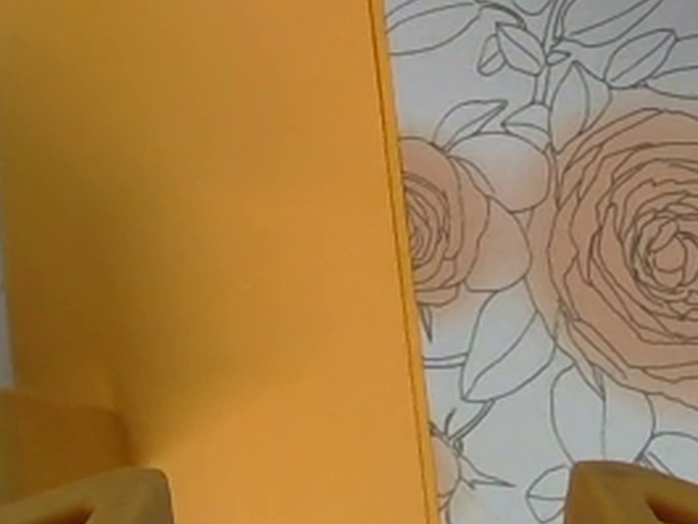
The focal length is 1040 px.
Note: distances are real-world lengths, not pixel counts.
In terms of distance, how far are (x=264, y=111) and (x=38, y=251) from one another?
0.247 ft

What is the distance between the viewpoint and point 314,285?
0.175 meters

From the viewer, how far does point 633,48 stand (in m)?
0.133

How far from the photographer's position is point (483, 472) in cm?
16.0

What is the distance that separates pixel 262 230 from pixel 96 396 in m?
0.063

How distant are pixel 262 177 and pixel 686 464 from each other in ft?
0.271

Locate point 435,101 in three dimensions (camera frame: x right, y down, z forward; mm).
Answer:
(13, -24, 154)

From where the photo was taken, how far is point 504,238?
0.150m

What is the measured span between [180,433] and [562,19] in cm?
11.1

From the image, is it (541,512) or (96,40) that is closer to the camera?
(541,512)

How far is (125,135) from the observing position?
0.201 m

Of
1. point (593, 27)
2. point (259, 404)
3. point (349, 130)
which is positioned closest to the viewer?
point (593, 27)

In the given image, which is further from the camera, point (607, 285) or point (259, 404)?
point (259, 404)

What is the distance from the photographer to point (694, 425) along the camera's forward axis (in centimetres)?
13.7

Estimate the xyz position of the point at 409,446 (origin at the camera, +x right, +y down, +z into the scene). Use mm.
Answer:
(10, 29, 168)

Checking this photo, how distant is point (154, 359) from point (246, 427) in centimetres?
2.6

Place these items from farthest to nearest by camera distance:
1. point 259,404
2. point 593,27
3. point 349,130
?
point 259,404 > point 349,130 > point 593,27

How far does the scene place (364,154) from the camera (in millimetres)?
164

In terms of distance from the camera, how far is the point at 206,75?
184mm

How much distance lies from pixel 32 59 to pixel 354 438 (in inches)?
4.21

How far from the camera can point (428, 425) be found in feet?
0.541

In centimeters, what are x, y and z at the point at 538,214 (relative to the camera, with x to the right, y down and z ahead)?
(2.7, -0.7, 14.6)
